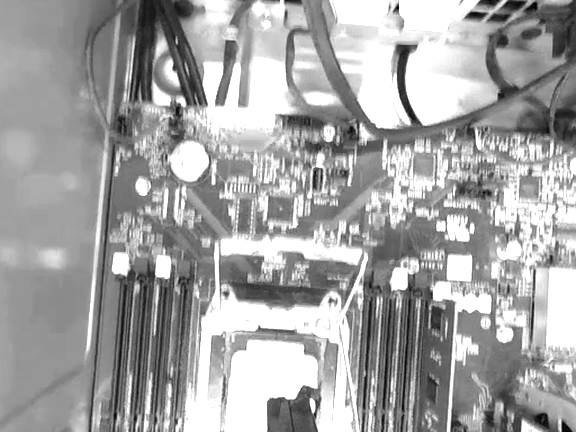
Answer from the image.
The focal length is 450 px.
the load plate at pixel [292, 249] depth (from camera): 9.2 in.
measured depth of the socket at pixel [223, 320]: 8.7 in.
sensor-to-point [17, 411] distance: 5.8 in.
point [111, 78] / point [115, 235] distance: 3.2 in.
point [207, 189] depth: 9.1 in.
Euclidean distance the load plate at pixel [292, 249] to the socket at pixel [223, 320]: 2.0 in.
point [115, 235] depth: 8.9 in.
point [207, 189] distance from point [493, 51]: 6.4 in.
